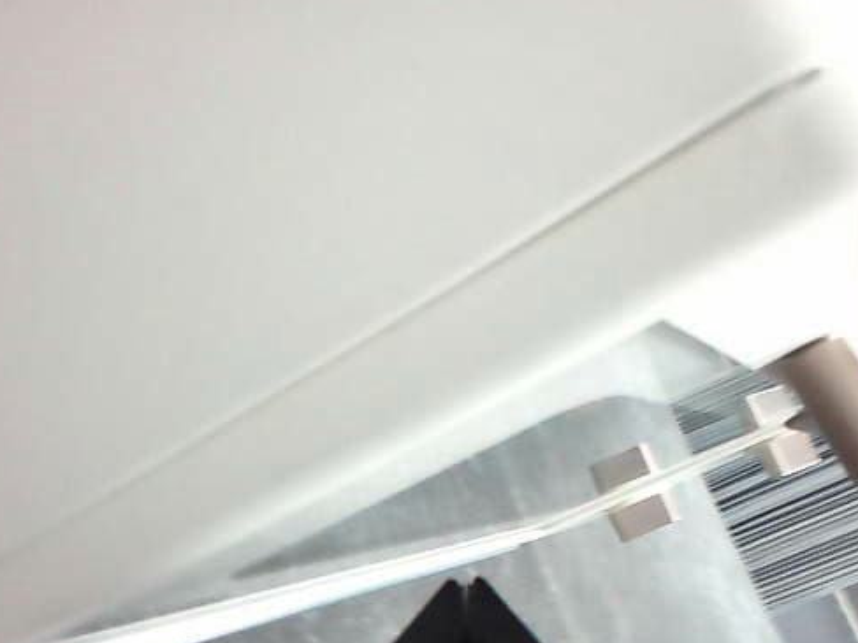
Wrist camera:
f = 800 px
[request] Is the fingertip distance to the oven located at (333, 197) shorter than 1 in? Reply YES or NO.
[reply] NO.
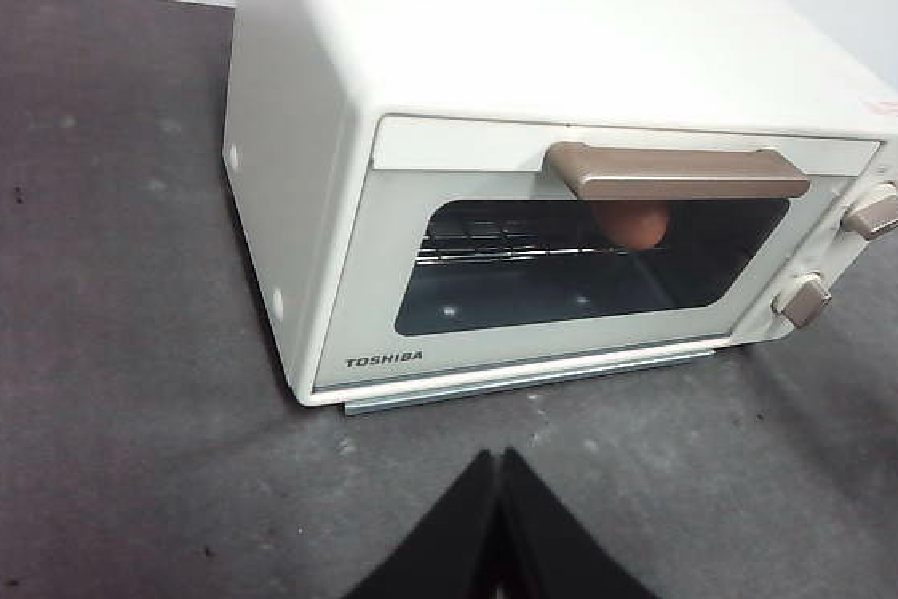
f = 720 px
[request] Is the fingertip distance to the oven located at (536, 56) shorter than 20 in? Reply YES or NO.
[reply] YES.
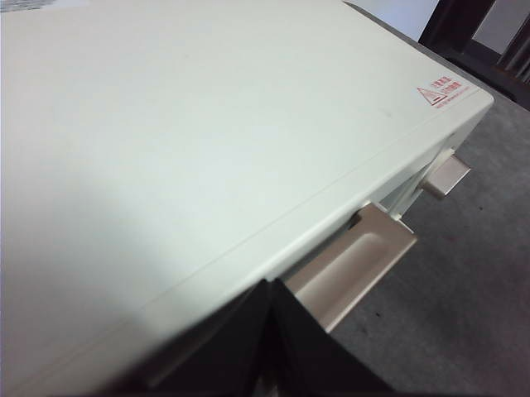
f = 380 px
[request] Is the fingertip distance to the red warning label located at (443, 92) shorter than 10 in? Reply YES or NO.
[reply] YES.
